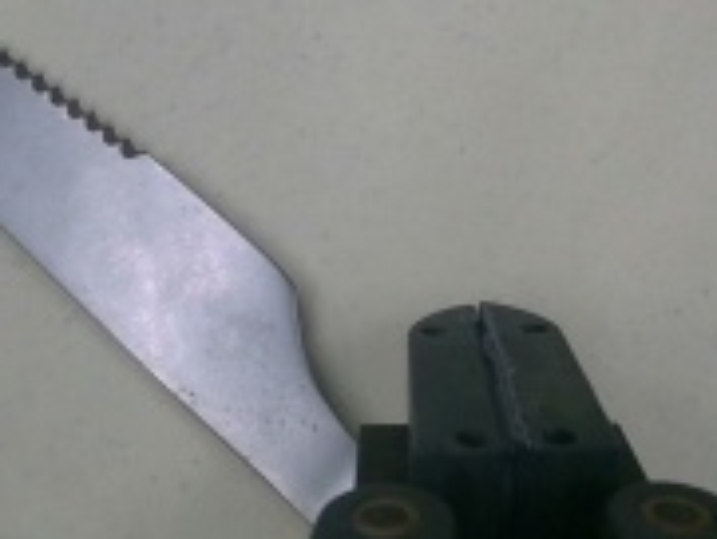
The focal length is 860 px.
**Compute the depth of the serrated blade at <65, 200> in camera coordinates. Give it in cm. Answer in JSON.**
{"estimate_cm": 12.1}

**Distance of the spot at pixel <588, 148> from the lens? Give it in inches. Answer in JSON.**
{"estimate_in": 4.6}

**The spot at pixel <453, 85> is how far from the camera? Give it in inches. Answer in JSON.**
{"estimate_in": 4.7}

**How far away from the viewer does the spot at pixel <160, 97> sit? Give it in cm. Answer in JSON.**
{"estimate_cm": 12.3}

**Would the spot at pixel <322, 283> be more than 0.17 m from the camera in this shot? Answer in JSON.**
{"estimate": false}

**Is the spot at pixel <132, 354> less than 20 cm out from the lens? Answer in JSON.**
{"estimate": true}

